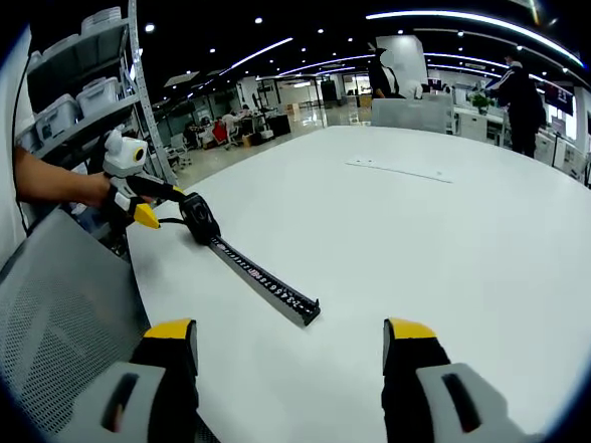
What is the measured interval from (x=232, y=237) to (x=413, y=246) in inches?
11.65

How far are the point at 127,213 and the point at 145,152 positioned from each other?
12.7cm

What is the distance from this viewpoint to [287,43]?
13.522 feet

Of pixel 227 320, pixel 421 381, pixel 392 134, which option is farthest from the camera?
pixel 392 134

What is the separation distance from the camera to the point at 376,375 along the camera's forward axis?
0.467 ft

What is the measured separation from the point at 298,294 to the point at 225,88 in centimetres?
690.8

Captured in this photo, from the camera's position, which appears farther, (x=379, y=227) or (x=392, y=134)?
(x=392, y=134)

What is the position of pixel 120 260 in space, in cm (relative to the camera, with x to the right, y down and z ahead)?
(-36.6, 8.2, 32.8)

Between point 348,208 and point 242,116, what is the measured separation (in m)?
5.60

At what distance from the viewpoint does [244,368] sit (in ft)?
0.56

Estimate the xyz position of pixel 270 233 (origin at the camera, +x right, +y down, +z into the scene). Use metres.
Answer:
(-0.041, 0.020, 0.356)

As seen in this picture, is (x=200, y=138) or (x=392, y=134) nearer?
(x=392, y=134)

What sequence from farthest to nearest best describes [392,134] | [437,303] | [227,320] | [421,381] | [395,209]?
[392,134] → [395,209] → [227,320] → [437,303] → [421,381]

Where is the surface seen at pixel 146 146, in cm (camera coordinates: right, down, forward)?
(-27.0, -13.7, 29.9)

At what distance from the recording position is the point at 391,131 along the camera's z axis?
86.6 centimetres

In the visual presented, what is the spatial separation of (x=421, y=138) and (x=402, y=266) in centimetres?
73.0

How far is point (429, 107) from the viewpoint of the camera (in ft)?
2.72

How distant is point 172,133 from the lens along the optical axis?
203.46 inches

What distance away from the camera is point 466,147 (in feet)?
1.91

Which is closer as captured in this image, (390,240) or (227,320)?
(227,320)

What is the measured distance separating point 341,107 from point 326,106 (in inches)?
17.26

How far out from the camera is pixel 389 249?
0.887ft

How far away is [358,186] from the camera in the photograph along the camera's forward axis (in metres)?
0.44
